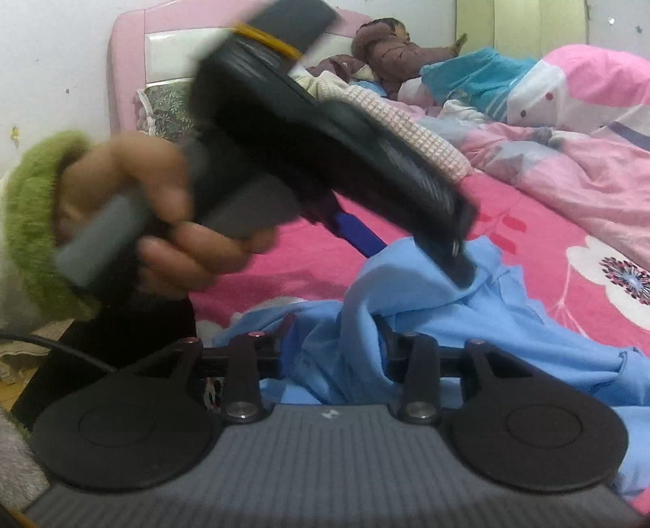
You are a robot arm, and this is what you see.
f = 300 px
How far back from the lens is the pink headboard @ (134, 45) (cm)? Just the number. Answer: 68.6
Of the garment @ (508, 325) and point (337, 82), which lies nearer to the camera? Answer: garment @ (508, 325)
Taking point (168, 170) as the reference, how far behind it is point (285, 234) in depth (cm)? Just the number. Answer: 24.5
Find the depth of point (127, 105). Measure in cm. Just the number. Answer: 77.4
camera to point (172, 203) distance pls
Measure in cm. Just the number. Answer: 11.4
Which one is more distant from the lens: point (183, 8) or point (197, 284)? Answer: point (183, 8)
